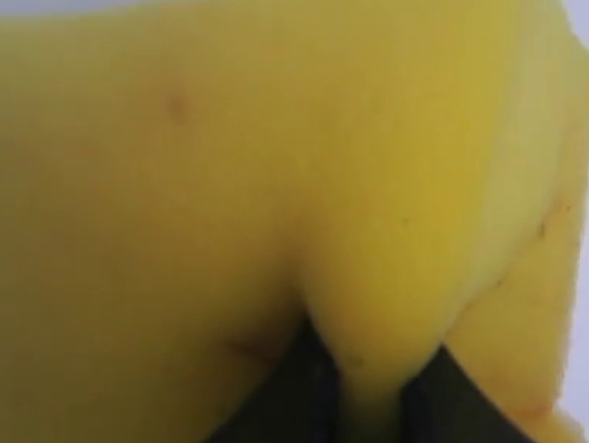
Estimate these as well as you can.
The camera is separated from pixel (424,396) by 3.8 inches.
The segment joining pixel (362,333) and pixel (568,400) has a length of 4.8 inches.
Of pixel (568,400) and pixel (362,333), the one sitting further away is pixel (568,400).
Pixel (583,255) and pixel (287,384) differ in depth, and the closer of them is pixel (287,384).
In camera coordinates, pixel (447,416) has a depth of 3.6 inches.
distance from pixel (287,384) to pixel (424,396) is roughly 0.7 inches
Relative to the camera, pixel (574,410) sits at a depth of 8.3 inches.
